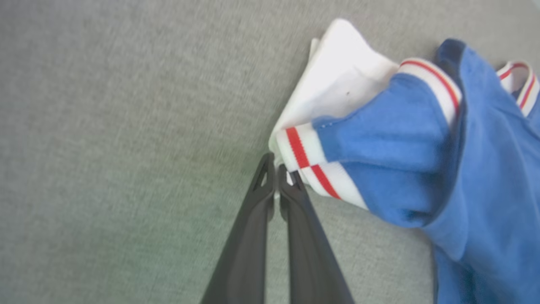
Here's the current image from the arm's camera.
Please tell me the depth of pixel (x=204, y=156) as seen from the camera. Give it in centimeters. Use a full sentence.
Seen from the camera, pixel (x=204, y=156) lies at a depth of 10.7 centimeters.

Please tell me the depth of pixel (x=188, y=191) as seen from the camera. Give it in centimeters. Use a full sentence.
Seen from the camera, pixel (x=188, y=191) lies at a depth of 10.5 centimeters.

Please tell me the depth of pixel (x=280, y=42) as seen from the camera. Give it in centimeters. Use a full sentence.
Seen from the camera, pixel (x=280, y=42) lies at a depth of 11.7 centimeters.

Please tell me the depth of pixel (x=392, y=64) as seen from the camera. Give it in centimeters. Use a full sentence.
Seen from the camera, pixel (x=392, y=64) lies at a depth of 12.4 centimeters.

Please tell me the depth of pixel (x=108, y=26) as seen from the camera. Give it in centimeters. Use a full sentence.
Seen from the camera, pixel (x=108, y=26) lies at a depth of 9.7 centimeters.

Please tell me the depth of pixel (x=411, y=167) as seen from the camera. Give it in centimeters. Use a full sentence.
Seen from the camera, pixel (x=411, y=167) lies at a depth of 10.1 centimeters.

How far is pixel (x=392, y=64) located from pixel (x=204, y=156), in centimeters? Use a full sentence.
Between pixel (x=392, y=64) and pixel (x=204, y=156), the distance is 12.4 centimeters.

